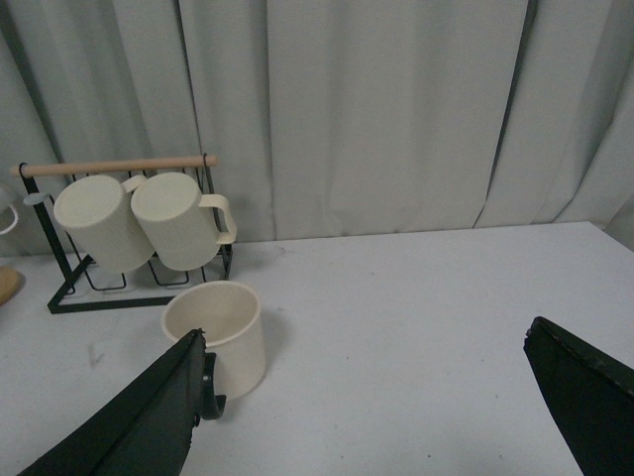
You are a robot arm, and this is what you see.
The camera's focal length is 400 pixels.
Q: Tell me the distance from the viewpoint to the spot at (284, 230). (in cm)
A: 64.8 centimeters
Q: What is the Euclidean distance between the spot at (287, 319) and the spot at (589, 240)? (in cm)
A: 52.3 centimeters
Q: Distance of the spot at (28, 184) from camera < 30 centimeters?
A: no
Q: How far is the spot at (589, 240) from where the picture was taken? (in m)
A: 0.649 meters
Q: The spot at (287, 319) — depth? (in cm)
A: 49.5 centimeters
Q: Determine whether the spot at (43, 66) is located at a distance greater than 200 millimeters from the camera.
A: yes
